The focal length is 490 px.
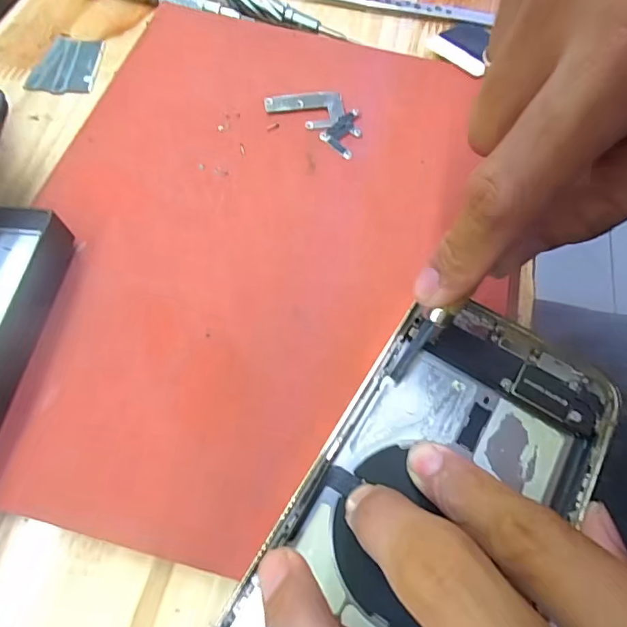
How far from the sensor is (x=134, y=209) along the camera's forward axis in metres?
0.200

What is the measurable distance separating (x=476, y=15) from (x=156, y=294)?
0.239 metres

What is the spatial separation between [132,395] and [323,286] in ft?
0.262

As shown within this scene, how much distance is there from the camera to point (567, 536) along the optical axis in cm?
11.1

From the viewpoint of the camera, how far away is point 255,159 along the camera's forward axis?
21.6cm

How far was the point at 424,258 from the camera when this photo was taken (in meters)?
0.196

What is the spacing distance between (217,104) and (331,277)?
107 millimetres

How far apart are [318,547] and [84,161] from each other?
0.590 ft

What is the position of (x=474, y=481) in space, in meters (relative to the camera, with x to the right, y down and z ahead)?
(0.046, 0.048, 0.138)

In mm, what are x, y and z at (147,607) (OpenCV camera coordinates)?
(-50, 89, 146)

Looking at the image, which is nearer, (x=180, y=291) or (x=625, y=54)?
(x=625, y=54)

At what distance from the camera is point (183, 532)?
14.7cm

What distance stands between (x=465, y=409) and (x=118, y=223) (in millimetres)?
152

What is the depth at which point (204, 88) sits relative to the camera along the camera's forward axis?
0.234 metres

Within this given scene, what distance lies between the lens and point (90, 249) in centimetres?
19.1

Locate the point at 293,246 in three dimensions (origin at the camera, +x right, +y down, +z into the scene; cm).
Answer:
(-0.8, -2.7, 19.6)

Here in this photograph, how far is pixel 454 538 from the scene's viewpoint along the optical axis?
102mm

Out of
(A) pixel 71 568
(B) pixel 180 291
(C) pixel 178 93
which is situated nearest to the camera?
(A) pixel 71 568

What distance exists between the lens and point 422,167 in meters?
0.218

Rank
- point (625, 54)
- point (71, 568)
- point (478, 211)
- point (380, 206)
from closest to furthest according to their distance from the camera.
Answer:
point (625, 54) → point (478, 211) → point (71, 568) → point (380, 206)

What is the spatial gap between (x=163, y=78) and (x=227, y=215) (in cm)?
9.0

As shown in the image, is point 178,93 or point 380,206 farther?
point 178,93

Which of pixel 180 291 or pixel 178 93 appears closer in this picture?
pixel 180 291
